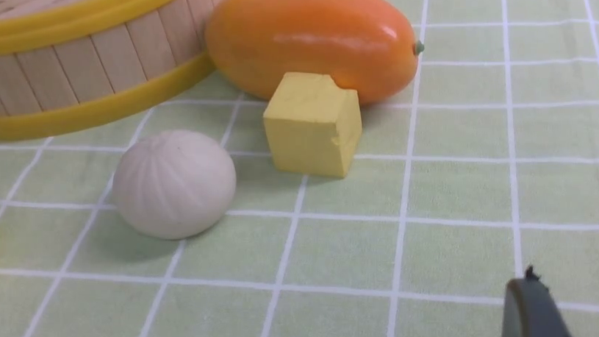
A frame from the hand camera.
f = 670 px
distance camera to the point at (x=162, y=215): 0.277 metres
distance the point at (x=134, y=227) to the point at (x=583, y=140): 0.204 metres
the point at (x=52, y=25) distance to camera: 0.320 metres
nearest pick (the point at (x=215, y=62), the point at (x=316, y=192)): the point at (x=316, y=192)
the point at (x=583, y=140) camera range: 0.300 metres
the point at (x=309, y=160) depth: 0.304 metres
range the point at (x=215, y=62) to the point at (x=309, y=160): 0.085 metres
